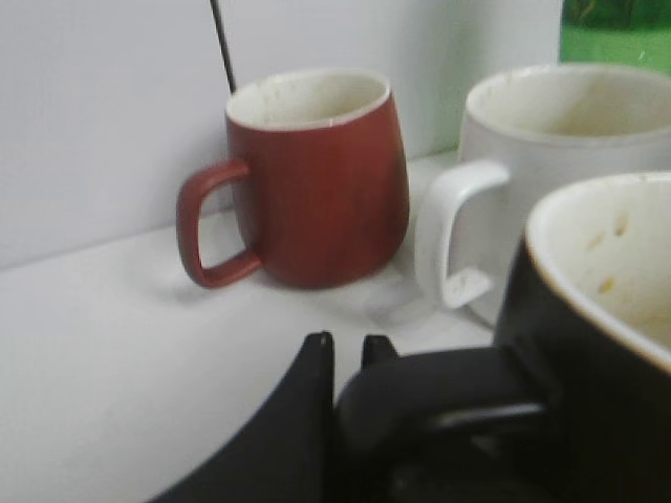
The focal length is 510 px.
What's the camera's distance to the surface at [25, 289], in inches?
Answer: 11.1in.
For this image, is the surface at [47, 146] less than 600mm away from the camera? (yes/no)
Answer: yes
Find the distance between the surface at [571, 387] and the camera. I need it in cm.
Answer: 7.1cm.
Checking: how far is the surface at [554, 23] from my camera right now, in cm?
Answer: I'd say 35.5cm.
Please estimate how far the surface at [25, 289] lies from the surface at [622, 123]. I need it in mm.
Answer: Looks like 304mm.
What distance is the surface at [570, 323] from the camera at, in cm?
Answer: About 7.2cm from the camera.
